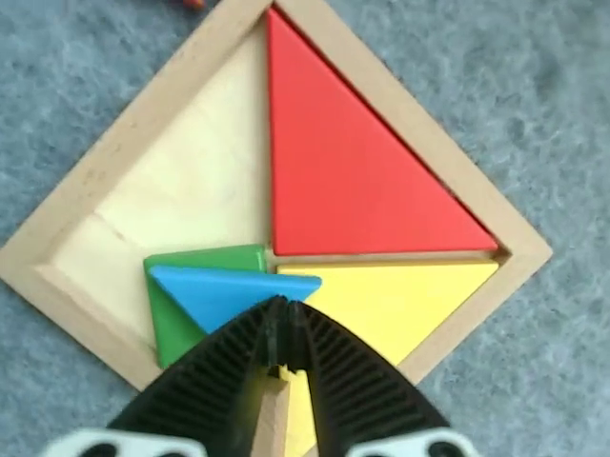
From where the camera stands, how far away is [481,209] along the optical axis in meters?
0.128

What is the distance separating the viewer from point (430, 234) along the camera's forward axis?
128mm

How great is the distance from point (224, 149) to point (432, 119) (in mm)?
61

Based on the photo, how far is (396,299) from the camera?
0.131 m

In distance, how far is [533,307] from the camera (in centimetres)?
14.4

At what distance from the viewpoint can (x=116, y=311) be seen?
134 millimetres

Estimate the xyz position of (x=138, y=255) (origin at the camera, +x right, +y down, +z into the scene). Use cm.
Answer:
(-5.4, 0.8, 13.2)

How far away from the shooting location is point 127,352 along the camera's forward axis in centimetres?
13.0

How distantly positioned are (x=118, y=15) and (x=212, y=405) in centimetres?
10.7

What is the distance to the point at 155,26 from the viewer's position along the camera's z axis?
12.2cm

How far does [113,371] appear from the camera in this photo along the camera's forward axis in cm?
14.0

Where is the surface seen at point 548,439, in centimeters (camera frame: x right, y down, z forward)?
(8.2, 7.5, 15.2)

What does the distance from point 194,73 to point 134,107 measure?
0.019 metres

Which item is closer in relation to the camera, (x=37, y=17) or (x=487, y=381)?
(x=37, y=17)

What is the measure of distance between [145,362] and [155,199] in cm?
4.9

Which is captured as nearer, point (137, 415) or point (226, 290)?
point (137, 415)

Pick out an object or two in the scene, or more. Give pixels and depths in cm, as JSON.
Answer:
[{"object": "yellow triangle", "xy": [400, 295], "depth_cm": 13.1}, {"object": "big red triangle", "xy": [352, 172], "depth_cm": 12.3}, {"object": "green triangle", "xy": [172, 328], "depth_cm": 12.7}, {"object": "square wooden tray", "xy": [124, 143], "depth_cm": 11.9}, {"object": "blue triangle", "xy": [214, 289], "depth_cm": 12.0}]

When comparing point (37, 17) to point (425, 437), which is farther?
point (37, 17)
